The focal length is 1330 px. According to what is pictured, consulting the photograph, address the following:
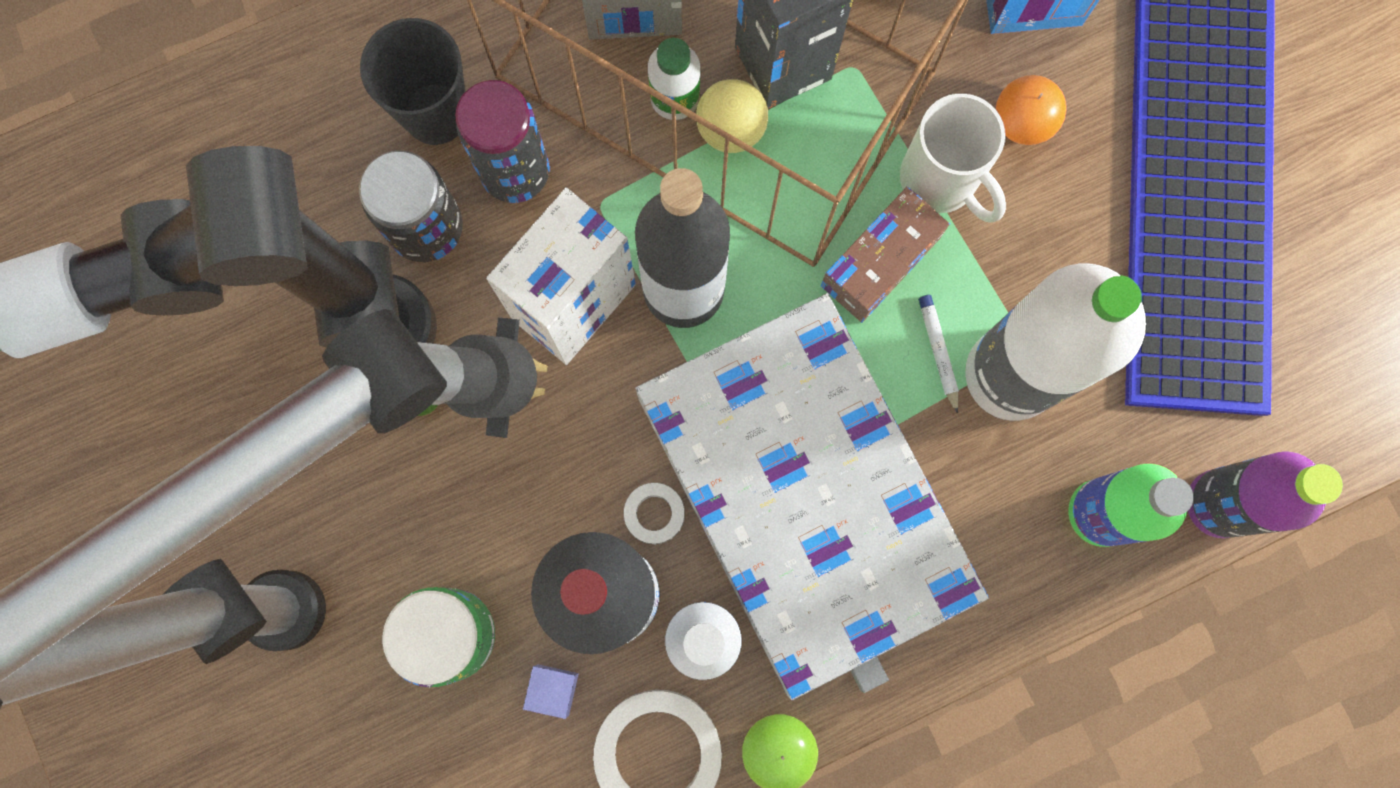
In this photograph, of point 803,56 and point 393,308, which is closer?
point 393,308

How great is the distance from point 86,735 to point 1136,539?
92.2 centimetres

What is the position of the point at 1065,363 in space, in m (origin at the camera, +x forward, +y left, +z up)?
(0.986, -0.271, 0.023)

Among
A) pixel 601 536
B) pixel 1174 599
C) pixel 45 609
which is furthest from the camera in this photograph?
pixel 1174 599

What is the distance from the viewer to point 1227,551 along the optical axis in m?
1.21

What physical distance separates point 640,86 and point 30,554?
69.3cm

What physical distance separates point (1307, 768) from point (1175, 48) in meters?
1.09

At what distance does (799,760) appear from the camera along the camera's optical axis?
1.12m

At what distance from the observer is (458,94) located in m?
1.17

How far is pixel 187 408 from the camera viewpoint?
1220 millimetres

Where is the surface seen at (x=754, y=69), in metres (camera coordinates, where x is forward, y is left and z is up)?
(1.239, -0.051, 0.302)

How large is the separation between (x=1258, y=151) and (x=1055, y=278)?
387 mm

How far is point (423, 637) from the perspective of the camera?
3.579ft

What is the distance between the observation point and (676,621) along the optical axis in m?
1.05

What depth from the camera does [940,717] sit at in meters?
1.84

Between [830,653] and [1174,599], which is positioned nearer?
[830,653]

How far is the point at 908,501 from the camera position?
45.29 inches

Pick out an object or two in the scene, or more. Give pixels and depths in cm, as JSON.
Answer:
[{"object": "box", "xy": [884, 254], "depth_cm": 119.2}]
